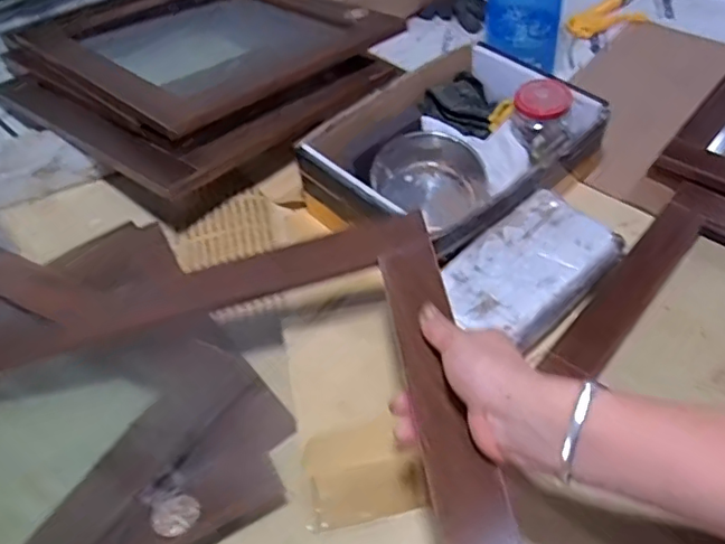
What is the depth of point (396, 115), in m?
0.692
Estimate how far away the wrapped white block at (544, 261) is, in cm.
63.5
